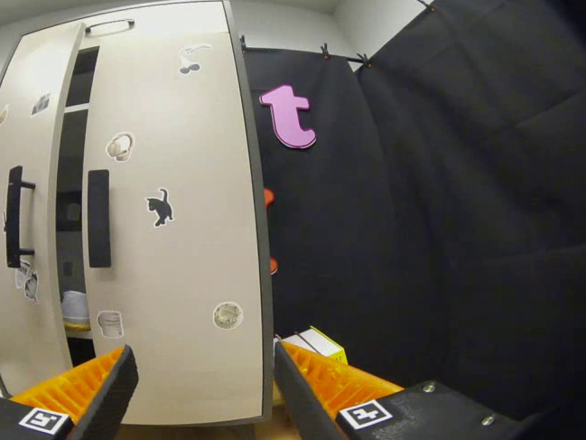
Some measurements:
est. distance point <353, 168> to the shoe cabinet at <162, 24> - 0.843 metres.
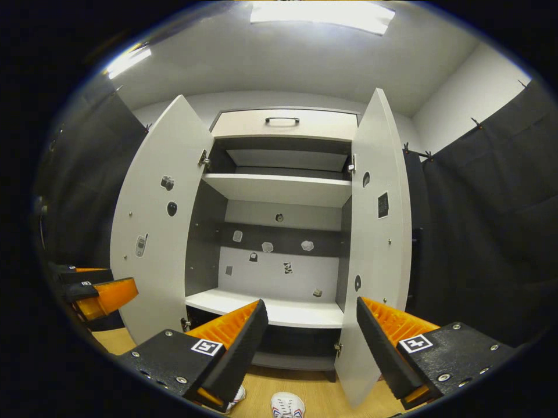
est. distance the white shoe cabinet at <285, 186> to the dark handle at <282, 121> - 0.269 metres.
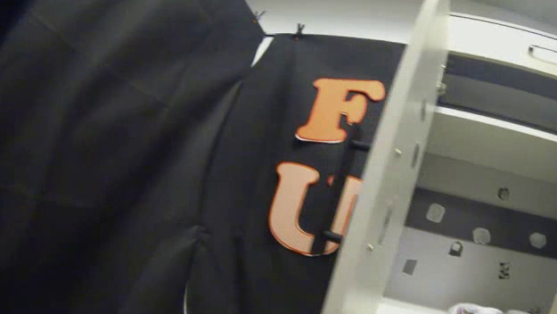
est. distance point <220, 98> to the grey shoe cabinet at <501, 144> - 1.027 metres.
